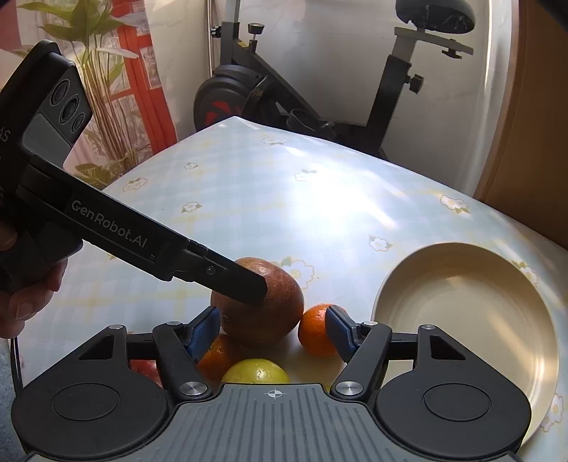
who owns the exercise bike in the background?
Can't tell from the photo who owns the exercise bike.

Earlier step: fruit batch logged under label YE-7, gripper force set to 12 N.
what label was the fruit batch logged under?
The fruit batch was logged under label YE-7.

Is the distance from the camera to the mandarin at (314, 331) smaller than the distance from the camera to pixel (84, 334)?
Yes

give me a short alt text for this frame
Round fruit and a cream dish on a floral-patterned tablecloth, with black gripper parts in front and an exercise bike behind.

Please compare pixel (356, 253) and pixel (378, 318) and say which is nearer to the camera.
Pixel (378, 318)

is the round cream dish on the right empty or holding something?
empty

